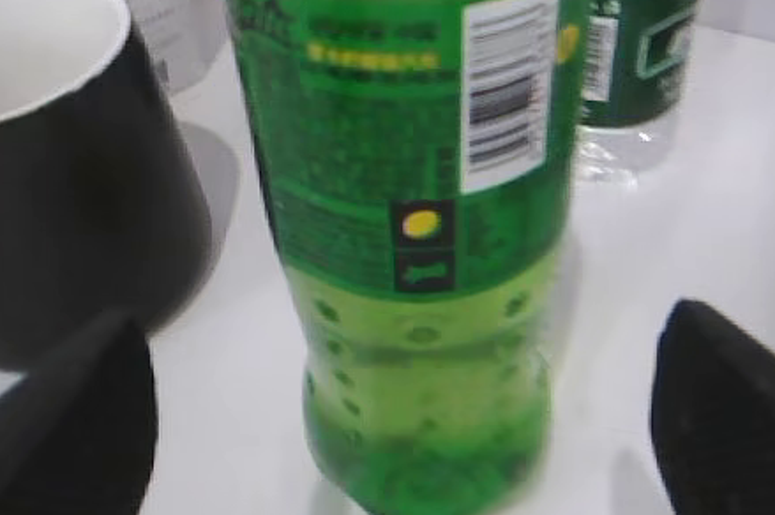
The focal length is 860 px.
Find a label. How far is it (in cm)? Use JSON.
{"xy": [415, 122], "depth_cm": 12.3}
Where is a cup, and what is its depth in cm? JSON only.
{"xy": [22, 179], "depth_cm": 21.0}
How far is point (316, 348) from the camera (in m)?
0.17
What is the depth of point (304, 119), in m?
0.13
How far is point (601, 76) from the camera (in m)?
0.28
